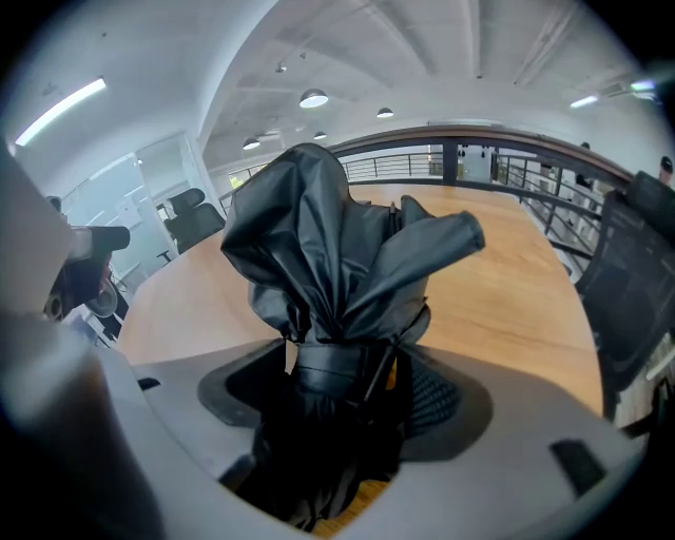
> What depth does the camera see the surface at x=368, y=234 at? Tell me briefly.
Close to 7.6 cm.
> What depth does the camera see the surface at x=323, y=133 at? Tell me briefly.
Close to 504.0 cm.
> What depth does the camera see the surface at x=286, y=307 at? Tell me briefly.
Close to 8.0 cm.
> What depth does the camera see the surface at x=220, y=176 at? Tell me briefly.
Close to 363.4 cm.
> What depth does the camera see the surface at x=353, y=278 at? Tell me briefly.
Close to 7.4 cm.
